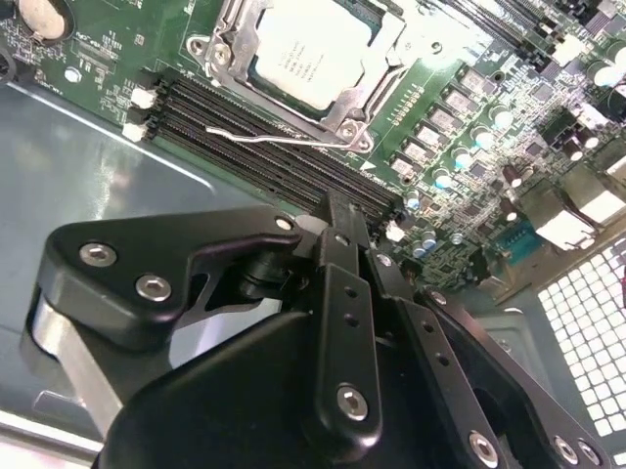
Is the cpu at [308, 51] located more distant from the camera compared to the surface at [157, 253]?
Yes.
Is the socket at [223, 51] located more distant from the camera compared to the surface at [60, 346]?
Yes.
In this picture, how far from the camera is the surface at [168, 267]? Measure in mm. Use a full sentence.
Seen from the camera, the surface at [168, 267] lies at a depth of 76 mm.
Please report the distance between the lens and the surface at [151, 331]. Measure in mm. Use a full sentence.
The surface at [151, 331] sits 67 mm from the camera.
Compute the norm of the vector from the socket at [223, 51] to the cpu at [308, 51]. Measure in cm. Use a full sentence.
Going straight from the socket at [223, 51] to the cpu at [308, 51] covers 4.0 cm.
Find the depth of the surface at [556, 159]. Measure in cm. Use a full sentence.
The camera sees the surface at [556, 159] at a depth of 20.0 cm.
